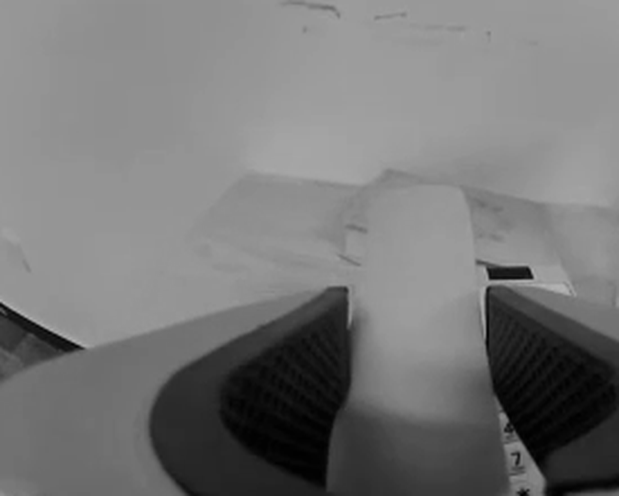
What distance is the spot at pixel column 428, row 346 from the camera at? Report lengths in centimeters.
Roughly 12 centimeters.
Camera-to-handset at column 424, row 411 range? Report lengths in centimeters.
Roughly 12 centimeters.
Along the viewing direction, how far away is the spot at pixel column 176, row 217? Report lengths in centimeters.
Roughly 64 centimeters.
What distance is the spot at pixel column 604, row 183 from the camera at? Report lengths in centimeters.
Roughly 42 centimeters.
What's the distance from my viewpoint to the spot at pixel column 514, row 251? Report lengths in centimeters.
Roughly 31 centimeters.
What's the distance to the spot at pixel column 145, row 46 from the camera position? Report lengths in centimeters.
Roughly 47 centimeters.
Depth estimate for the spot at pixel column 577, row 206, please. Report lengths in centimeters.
Roughly 45 centimeters.
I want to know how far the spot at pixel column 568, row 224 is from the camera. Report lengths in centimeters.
Roughly 41 centimeters.
